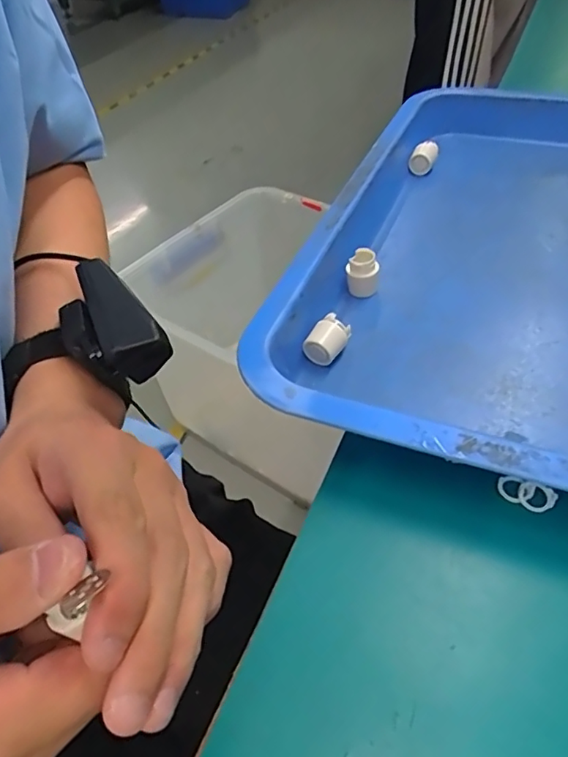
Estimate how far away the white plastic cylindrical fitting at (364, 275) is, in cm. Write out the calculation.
Endpoints: (362, 247), (362, 298)
Real size ≈ 3.4 cm
Size in the image = 298 − 247 = 51 px
Focal length ≈ 540 px
Depth = focal length × real size ÷ size in the image = 540 × 3.4 ÷ 51 = 36.0 cm
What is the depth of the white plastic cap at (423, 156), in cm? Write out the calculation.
Endpoints: (432, 140), (414, 175)
Real size ≈ 3.5 cm
Size in the image = √((432 − 414)² + (175 − 140)²) = 39 px
Depth = focal length × real size ÷ size in the image = 540 × 3.5 ÷ 39 = 48.5 cm
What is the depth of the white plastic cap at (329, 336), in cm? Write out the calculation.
Endpoints: (341, 321), (310, 361)
Real size ≈ 3.0 cm
Size in the image = √((341 − 310)² + (361 − 321)²) = 51 px
Depth = focal length × real size ÷ size in the image = 540 × 3.0 ÷ 51 = 31.8 cm
